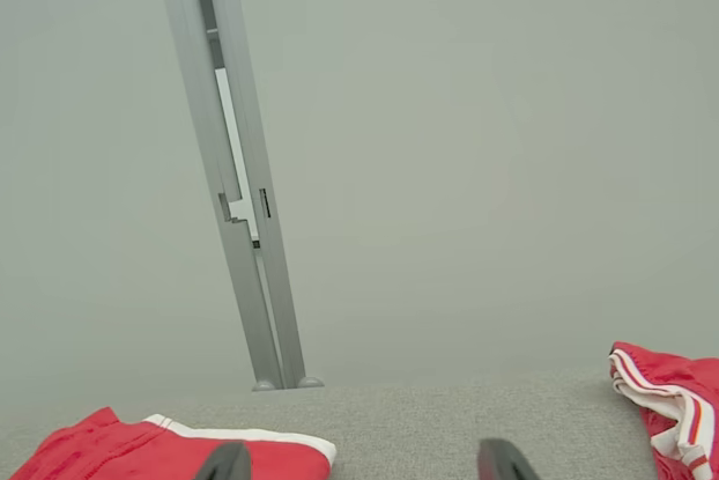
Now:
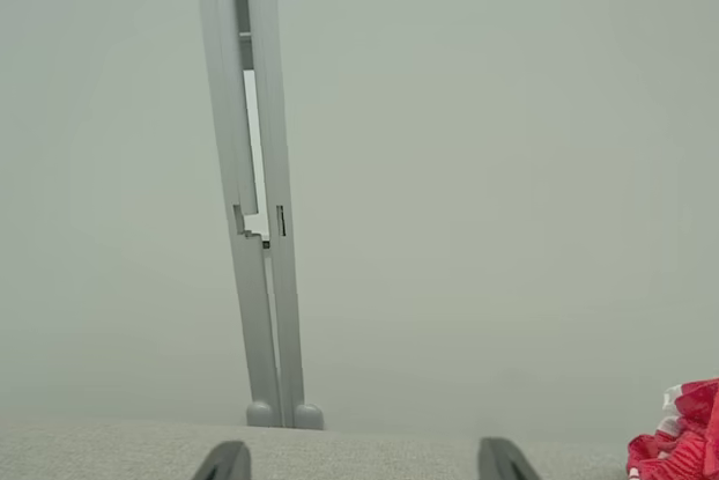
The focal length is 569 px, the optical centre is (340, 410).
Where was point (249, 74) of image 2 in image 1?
[221, 72]
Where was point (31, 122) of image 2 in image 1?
[18, 136]
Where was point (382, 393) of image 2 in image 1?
[377, 359]
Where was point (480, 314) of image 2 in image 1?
[461, 271]
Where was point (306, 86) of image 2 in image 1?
[275, 74]
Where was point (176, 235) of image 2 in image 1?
[166, 229]
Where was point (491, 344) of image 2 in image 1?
[475, 299]
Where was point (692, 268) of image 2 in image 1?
[653, 206]
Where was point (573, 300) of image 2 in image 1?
[546, 248]
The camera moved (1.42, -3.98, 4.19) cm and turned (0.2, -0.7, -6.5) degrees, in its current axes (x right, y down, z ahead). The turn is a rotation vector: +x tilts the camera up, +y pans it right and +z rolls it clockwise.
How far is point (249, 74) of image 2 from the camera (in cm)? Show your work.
Same point in image 1: (221, 72)
Lens distortion: small
Without the rotation = (221, 72) rotated by (-0.2, 0.7, 6.5) degrees = (267, 65)
Parallax in x = 267 − 249 = 18 px
Pixels from centre = 267 − 340 = -73 px
Depth = (focal length × move right − pixels from centre × move ahead) / parallax = (569 × 1.42 − (-73) × 4.19) / 18 = (807.98 − (-305.87)) / 18 = 1113.85 / 18 = 61.9 cm
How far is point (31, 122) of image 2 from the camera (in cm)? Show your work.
Same point in image 1: (18, 136)
Lens distortion: small
Without the rotation = (18, 136) rotated by (-0.2, 0.7, 6.5) degrees = (60, 106)
Parallax in x = 60 − 31 = 29 px
Pixels from centre = 60 − 340 = -280 px
Depth = (focal length × move right − pixels from centre × move ahead) / parallax = (569 × 1.42 − (-280) × 4.19) / 29 = (807.98 − (-1173.2)) / 29 = 1981.18 / 29 = 68.3 cm
